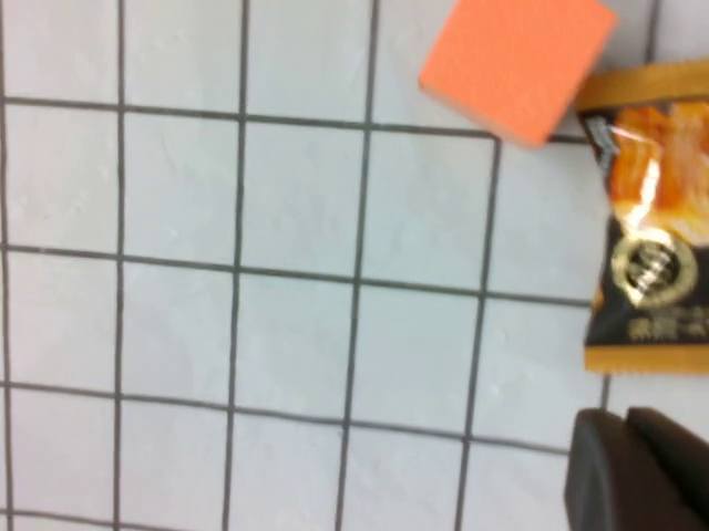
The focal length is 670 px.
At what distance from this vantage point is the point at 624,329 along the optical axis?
0.200 meters

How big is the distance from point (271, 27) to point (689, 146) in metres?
0.127

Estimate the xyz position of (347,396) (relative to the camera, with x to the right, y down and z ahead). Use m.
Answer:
(-0.002, 0.039, 0.223)

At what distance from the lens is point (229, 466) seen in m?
0.232

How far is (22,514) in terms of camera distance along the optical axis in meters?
0.243

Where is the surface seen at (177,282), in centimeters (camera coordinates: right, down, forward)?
(-5.8, 0.1, 22.4)

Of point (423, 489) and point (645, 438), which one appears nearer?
point (645, 438)

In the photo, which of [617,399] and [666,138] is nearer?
[666,138]

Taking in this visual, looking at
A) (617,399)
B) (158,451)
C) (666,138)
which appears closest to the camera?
(666,138)

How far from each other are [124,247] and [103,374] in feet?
0.148

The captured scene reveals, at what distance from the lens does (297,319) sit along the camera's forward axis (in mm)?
221

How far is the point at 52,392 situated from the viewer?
0.769 feet

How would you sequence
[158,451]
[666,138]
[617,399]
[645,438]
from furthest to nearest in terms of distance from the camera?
[158,451], [617,399], [666,138], [645,438]

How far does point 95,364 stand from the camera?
23.1cm

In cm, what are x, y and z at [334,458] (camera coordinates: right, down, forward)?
(-0.6, 6.0, 22.7)

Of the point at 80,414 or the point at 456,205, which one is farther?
the point at 80,414

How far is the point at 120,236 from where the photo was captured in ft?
0.733

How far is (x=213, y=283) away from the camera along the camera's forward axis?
222 mm

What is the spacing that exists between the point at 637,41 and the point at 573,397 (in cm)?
10.9

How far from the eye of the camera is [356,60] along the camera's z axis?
0.207m

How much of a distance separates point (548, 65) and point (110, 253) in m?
0.148

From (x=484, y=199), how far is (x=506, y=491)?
3.78 inches

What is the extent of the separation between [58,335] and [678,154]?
0.668 feet
